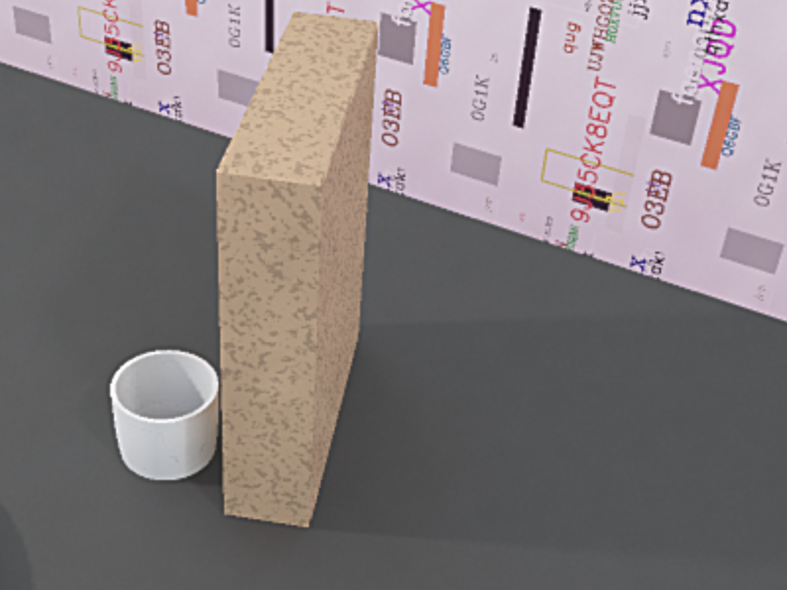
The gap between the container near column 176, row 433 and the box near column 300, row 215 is 10 mm.
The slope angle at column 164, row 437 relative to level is 89°.
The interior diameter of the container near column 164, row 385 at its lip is 35 mm.
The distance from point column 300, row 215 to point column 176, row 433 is 118 mm.
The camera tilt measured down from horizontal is 38°.
